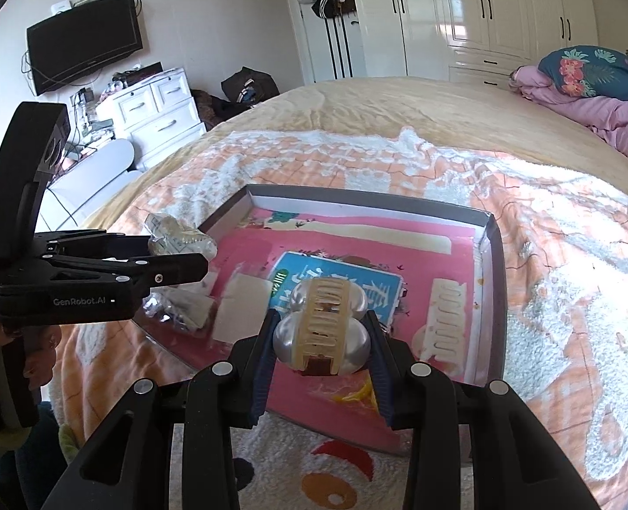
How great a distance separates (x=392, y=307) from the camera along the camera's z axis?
0.21m

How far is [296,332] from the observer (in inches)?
3.78

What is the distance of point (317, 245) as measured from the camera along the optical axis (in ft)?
0.92

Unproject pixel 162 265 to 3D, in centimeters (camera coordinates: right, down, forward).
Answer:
(-8.3, 0.6, 13.1)

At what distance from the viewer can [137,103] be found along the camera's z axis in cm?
105.9

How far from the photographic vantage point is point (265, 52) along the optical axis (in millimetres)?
2204

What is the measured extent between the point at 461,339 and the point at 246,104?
2206mm

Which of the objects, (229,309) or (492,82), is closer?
(229,309)

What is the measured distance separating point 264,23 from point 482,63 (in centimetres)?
220.2

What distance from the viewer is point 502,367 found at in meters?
0.12

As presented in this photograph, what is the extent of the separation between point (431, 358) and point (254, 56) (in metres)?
2.89

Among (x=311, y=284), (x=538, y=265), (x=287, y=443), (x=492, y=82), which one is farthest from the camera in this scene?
(x=492, y=82)

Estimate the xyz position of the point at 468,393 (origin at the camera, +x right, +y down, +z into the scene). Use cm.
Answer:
(4.8, 4.4, 6.6)

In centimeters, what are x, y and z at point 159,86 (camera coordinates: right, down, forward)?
(-90.1, -96.3, 113.8)

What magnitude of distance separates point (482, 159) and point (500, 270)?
0.896 ft

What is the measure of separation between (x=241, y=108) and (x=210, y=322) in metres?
1.97

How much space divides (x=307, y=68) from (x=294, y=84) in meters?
0.32

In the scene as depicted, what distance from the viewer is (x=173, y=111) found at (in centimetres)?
128.4

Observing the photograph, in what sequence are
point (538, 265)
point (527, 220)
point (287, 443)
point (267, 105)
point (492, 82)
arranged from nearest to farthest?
point (287, 443), point (538, 265), point (527, 220), point (267, 105), point (492, 82)

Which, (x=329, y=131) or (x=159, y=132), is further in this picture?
(x=159, y=132)

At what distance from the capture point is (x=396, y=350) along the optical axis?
8.6 cm

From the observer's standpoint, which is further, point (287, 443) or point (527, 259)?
point (527, 259)

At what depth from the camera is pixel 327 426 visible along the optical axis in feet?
0.49
